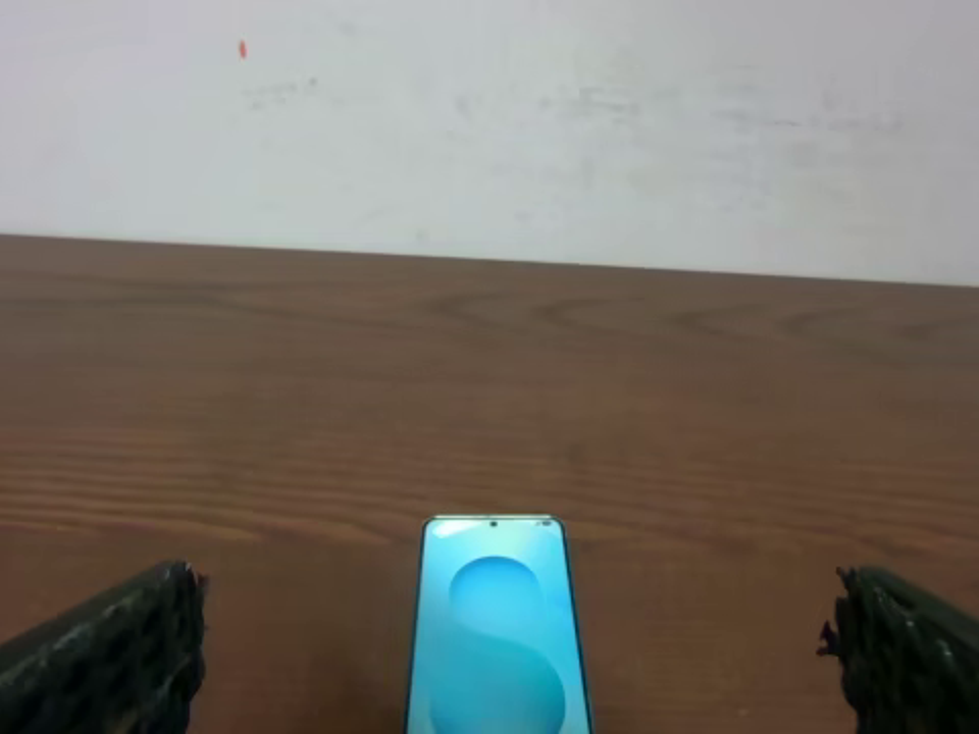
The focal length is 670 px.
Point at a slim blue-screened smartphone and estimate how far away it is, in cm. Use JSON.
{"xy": [498, 682], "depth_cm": 25.5}
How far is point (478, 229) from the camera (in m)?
0.601
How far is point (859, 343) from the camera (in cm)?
53.1
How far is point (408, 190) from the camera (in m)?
0.581
